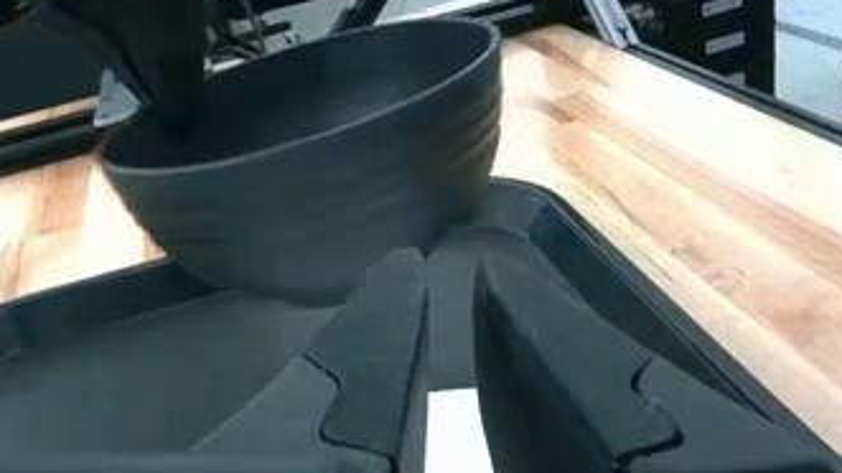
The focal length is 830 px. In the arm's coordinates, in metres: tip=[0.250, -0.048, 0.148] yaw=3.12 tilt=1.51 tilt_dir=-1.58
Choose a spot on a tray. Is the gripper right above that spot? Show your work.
Tray: at (36, 362)
Going straight down, the gripper lands: below the picture
Offset right in the picture ≈ -0.226 m
Offset up in the picture ≈ 0.257 m
Picture right, in the arm's axes = (cos(yaw), sin(yaw)) = (cos(3.12), sin(3.12)) = (-1.000, 0.022)
Picture up, in the arm's axes = (-sin(yaw), cos(yaw)) = (-0.022, -1.000)
Move = offset right * picture right + offset up * picture up = -0.226 * (-1.000, 0.022) + 0.257 * (-0.022, -1.000) = (0.220, -0.262) m
Goal = tip + move = (0.250, -0.048) + (0.220, -0.262) = (0.470, -0.310) m
Distance to move = sqrt(0.220^2 + (-0.262)^2) = 0.342 m
Lined up (within 0.02 m)? 0.342 >= 0.02, so no
